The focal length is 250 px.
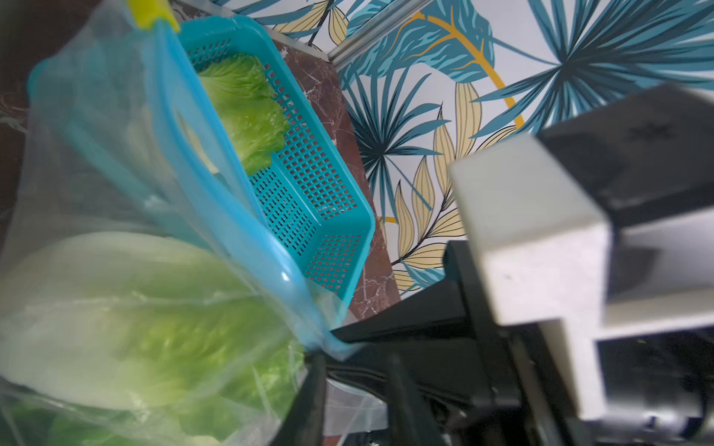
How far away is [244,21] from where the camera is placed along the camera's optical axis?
12.31 inches

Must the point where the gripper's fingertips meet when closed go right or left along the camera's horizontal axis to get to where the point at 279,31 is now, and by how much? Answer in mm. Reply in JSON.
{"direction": "left", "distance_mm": 168}

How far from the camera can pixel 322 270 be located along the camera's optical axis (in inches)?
16.74

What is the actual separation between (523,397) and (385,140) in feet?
2.177

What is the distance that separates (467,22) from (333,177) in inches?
17.59

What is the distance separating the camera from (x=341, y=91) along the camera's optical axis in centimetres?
66.9

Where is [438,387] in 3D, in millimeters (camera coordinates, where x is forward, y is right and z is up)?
(94, 31, -59)

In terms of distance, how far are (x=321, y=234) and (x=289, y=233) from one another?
70 millimetres

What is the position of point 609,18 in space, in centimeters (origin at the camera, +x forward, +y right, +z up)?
(43.3, 44.1, 33.1)

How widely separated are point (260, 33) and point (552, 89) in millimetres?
539

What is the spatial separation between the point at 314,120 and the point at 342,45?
1.323ft

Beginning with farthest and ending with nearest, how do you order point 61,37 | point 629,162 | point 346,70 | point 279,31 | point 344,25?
point 346,70, point 344,25, point 279,31, point 61,37, point 629,162

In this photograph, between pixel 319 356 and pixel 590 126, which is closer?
pixel 590 126

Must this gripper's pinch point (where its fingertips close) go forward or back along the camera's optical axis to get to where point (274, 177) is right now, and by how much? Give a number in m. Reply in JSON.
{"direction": "forward", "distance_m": 0.335}

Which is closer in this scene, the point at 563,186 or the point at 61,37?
the point at 563,186

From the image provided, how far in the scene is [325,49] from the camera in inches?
26.00

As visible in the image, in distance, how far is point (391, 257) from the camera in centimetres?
77.3

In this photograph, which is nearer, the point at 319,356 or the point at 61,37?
the point at 319,356

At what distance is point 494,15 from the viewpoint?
0.514 metres

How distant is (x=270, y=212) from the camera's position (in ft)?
1.352

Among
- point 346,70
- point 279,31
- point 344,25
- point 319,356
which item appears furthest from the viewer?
point 346,70

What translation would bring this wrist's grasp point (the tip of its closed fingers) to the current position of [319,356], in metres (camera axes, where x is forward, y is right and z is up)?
(-0.006, -0.013, 0.005)

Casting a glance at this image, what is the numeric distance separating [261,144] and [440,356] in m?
0.323

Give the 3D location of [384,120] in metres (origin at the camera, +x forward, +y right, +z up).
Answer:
(0.685, 0.078, 0.261)

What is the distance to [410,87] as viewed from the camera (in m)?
0.631

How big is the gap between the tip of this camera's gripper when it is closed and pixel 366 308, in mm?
512

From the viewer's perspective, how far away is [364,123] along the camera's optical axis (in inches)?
28.21
